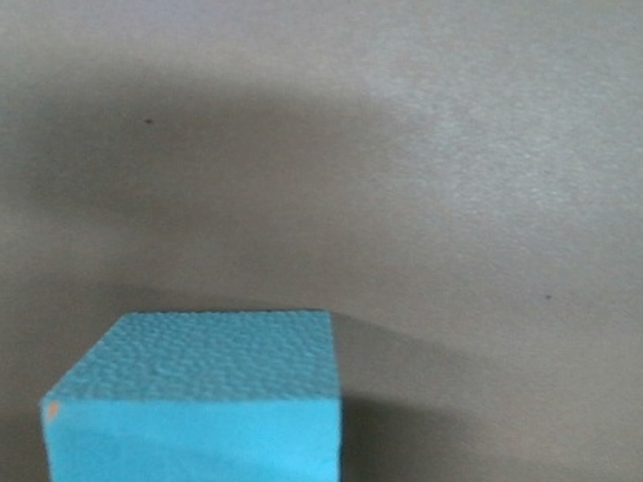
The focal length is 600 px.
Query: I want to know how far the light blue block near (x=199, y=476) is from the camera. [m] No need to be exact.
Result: About 0.11 m.
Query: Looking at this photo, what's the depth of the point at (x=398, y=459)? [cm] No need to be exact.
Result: About 17 cm.
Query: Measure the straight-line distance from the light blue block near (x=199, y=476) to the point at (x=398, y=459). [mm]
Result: About 78 mm.
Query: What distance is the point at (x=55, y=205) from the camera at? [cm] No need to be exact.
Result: About 16 cm.
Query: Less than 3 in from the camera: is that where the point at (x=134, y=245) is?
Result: No.
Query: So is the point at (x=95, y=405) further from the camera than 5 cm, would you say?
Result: Yes.
